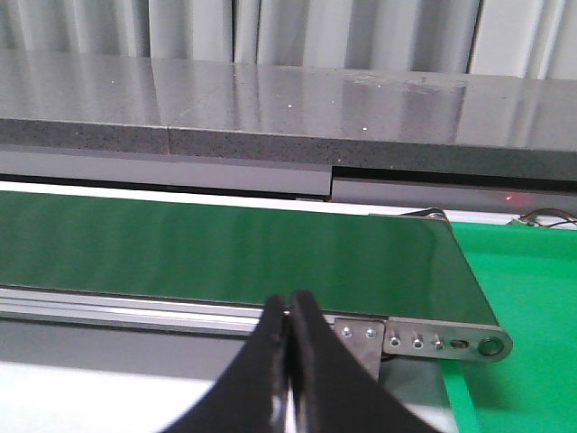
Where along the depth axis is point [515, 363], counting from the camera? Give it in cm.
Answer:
Close to 35.6 centimetres.
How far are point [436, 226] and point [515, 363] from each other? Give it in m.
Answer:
Estimated: 0.128 metres.
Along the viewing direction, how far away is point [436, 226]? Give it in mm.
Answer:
I'd estimate 416 millimetres.
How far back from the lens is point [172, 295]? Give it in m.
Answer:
The depth is 0.312 metres.
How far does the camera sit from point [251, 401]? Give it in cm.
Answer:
Its depth is about 6.8 centimetres.
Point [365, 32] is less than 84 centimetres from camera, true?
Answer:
No.
